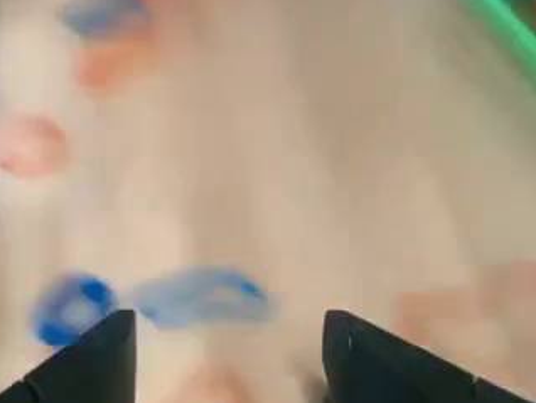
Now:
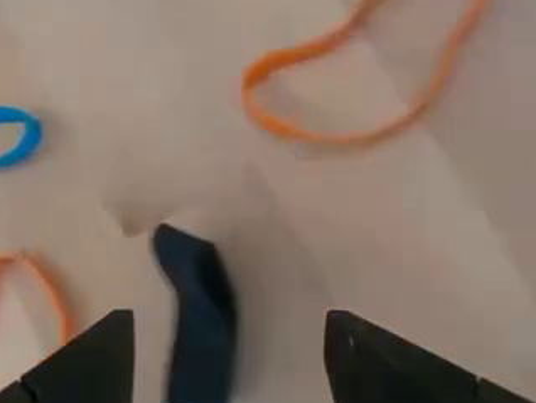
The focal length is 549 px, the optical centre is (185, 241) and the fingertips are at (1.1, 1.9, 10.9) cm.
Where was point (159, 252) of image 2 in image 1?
[311, 394]
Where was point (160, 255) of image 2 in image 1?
[311, 396]
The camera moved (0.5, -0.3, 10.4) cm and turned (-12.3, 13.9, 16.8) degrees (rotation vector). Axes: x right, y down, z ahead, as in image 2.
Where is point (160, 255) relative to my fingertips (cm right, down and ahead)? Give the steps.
Match in image 1: (311, 396)
Lens distortion: too large to triangulate
Estimated depth ~ 16.5 cm
Right of the camera = (x - centre x) * depth / focal length = (160 - 185) * 16.5 / 549 = -0.8 cm
Down from the camera = (y - centre y) * depth / focal length = (255 - 241) * 16.5 / 549 = 0.4 cm
From the fingertips = (right, down, depth) - fingertips = (-0.8, 0.4, 16.5) - (1.1, 1.9, 10.9) = (-1.9, -1.5, 5.6) cm
Is that point where the fingertips would close? no
